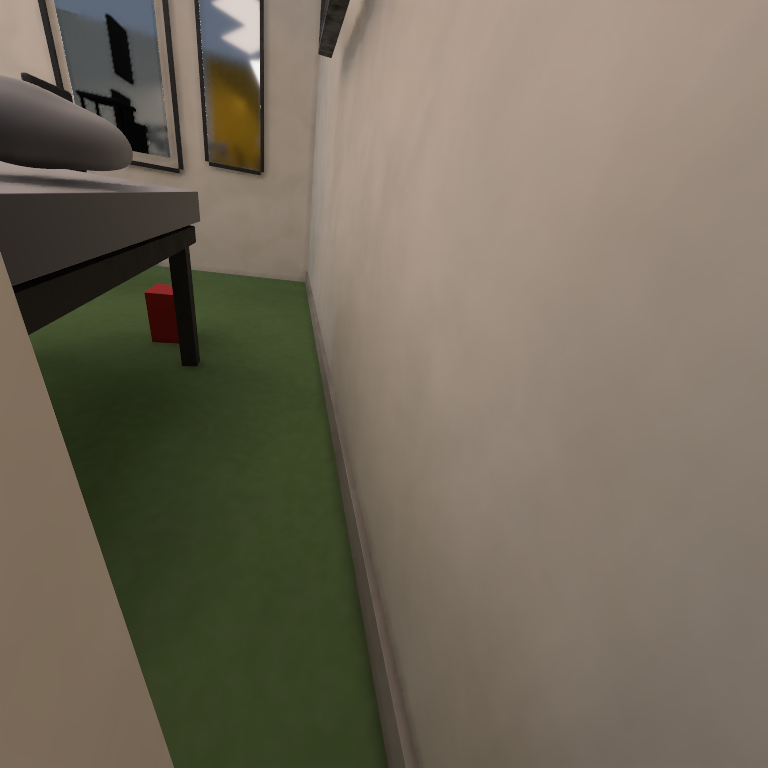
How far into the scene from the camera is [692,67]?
19.1cm

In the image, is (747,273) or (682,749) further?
(682,749)

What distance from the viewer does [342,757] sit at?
1.977ft

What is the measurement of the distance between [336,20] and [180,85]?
2499 millimetres

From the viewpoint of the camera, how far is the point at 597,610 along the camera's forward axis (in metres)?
0.239

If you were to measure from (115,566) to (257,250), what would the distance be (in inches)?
130.71

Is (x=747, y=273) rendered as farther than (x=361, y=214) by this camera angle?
No

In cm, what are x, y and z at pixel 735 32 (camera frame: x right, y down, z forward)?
(17.9, -17.9, 17.3)

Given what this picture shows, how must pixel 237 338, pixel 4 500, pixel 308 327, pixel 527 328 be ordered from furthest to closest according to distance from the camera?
pixel 308 327, pixel 237 338, pixel 527 328, pixel 4 500

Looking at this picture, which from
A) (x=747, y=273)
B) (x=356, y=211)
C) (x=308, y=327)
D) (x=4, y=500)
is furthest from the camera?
(x=308, y=327)

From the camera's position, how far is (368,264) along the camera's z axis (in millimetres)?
941

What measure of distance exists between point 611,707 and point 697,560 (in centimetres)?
13.0

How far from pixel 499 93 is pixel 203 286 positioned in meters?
3.206

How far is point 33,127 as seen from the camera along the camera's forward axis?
2.072 feet

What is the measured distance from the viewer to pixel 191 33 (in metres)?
2.673

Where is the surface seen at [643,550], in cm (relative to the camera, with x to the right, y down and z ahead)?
(16.0, 10.3, 21.0)

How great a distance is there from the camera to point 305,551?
3.077 feet

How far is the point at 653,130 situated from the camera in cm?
21.1

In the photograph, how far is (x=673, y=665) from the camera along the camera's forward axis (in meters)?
0.192

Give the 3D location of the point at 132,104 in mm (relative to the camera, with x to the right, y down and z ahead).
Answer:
(-2057, -2286, 2773)

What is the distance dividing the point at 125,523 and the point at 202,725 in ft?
1.791

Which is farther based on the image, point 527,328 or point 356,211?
point 356,211

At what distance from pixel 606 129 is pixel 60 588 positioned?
0.382 metres
